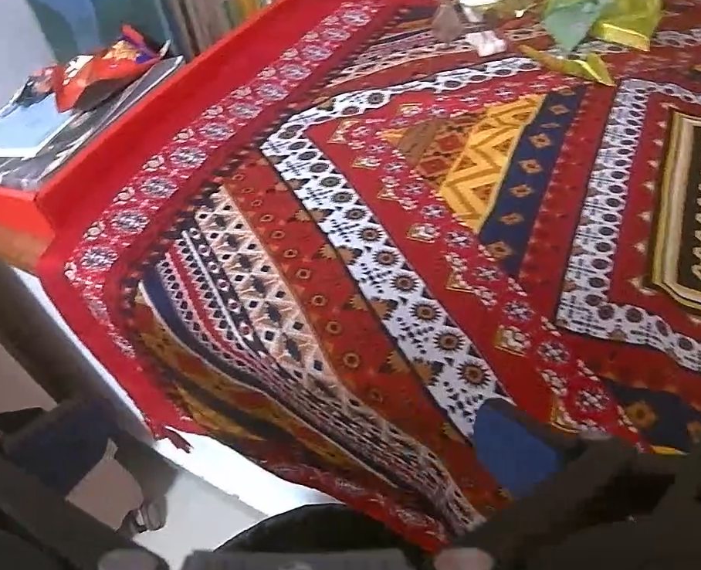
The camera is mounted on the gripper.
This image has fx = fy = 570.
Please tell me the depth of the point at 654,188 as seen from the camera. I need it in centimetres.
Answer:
Maybe 31.1 centimetres.
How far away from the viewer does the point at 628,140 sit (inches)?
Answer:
I'd say 13.7 inches.
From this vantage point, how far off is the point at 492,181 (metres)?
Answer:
Its depth is about 0.352 metres.
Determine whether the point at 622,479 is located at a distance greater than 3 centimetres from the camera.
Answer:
yep
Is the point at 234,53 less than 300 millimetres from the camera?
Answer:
nope
